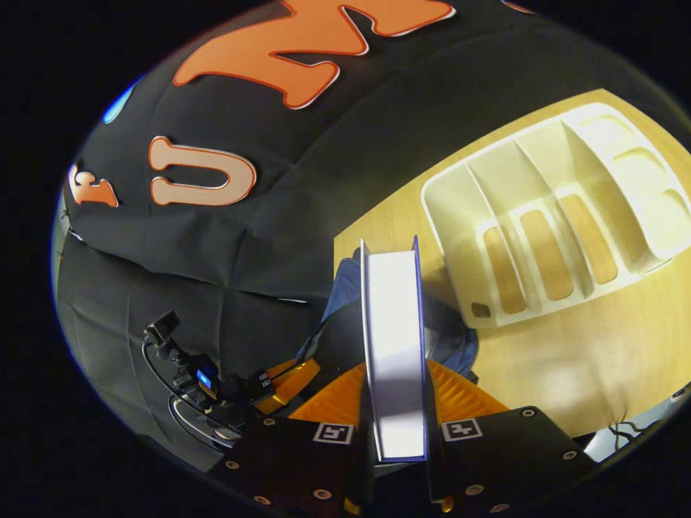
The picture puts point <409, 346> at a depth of 0.118 m.
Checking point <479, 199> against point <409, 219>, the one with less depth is point <479, 199>.
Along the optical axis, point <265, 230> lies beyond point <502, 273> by 0.377 m.
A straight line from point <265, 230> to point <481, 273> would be 0.621 m long.
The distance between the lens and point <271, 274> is 0.834 m.
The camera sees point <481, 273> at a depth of 0.341 m.
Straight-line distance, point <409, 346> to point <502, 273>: 0.313 m.
